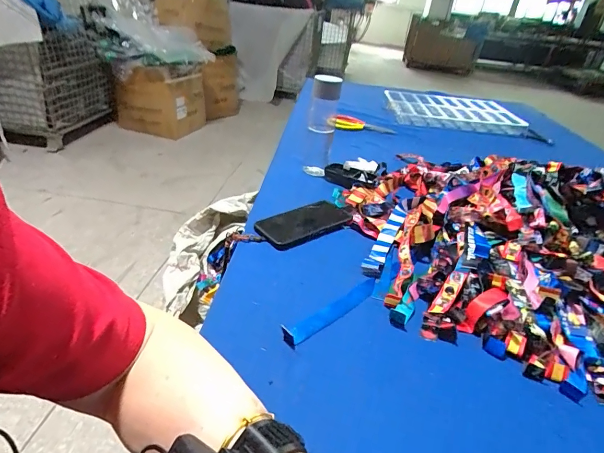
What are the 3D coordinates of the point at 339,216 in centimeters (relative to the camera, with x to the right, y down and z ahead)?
(6.8, -1.9, 68.5)

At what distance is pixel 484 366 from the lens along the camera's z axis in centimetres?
43.6

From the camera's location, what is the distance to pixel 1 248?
223mm

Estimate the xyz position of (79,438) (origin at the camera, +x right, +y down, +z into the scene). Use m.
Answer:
(-0.590, 0.562, 1.013)

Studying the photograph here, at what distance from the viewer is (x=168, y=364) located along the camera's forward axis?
31.9cm

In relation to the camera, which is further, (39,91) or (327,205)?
(39,91)

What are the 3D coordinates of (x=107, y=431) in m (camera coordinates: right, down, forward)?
(-0.525, 0.552, 1.030)

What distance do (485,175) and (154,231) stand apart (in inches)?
62.05

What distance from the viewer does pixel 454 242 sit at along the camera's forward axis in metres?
0.60

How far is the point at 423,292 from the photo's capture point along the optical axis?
517 mm

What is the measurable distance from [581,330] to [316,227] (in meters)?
0.38

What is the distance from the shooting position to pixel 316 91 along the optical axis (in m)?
0.77

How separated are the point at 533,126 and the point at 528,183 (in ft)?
2.64

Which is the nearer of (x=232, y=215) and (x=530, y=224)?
(x=530, y=224)

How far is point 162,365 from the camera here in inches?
12.46

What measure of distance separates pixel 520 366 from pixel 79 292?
449 millimetres

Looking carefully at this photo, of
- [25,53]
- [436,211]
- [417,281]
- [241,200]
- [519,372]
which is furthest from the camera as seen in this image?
[25,53]

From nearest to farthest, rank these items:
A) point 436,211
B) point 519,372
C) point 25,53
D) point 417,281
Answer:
point 519,372 → point 417,281 → point 436,211 → point 25,53

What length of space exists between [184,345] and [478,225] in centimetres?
45.8

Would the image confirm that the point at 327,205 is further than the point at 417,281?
Yes

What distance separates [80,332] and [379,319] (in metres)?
0.33

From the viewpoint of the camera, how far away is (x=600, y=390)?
1.349ft

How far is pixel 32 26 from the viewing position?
2.08 meters
